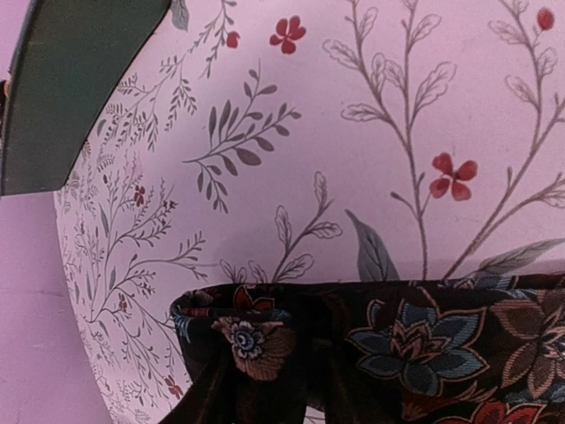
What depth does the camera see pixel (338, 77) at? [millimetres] 92 millimetres.
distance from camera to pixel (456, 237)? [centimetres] 7.3 centimetres.
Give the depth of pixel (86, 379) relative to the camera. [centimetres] 32.9 centimetres.
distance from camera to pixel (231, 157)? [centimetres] 12.2 centimetres.
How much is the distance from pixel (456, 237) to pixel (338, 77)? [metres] 0.062 metres.
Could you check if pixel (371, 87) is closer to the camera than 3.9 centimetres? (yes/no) No.
